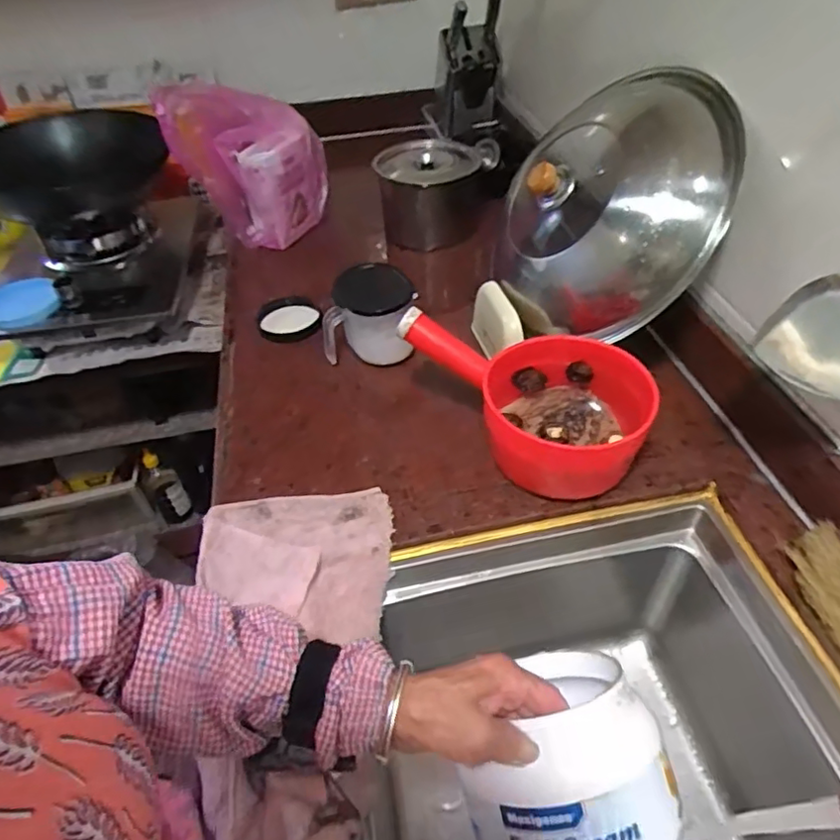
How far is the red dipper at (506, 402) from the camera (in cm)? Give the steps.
Opposite edges: (398, 334), (654, 381)
Actual size ≈ 28.5 cm
Apparent size = √((654 − 398)² + (381 − 334)²) = 260 px
Focal length ≈ 600 px
Distance from the camera = focal length × actual size / apparent size = 600 × 28.5 / 260 = 65.8 cm
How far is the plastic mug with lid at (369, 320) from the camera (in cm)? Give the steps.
Opposite edges: (376, 262), (376, 366)
Actual size ≈ 14.3 cm
Apparent size = 366 − 262 = 104 px
Distance from the camera = focal length × actual size / apparent size = 600 × 14.3 / 104 = 82.5 cm
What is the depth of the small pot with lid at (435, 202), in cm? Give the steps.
Opposite edges: (371, 165), (497, 165)
Actual size ≈ 23.1 cm
Apparent size = 497 − 371 = 126 px
Distance from the camera = focal length × actual size / apparent size = 600 × 23.1 / 126 = 110.0 cm
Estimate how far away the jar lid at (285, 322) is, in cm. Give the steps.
Opposite edges: (256, 319), (322, 319)
Actual size ≈ 10.0 cm
Apparent size = 322 − 256 = 66 px
Distance from the camera = focal length × actual size / apparent size = 600 × 10.0 / 66 = 90.9 cm
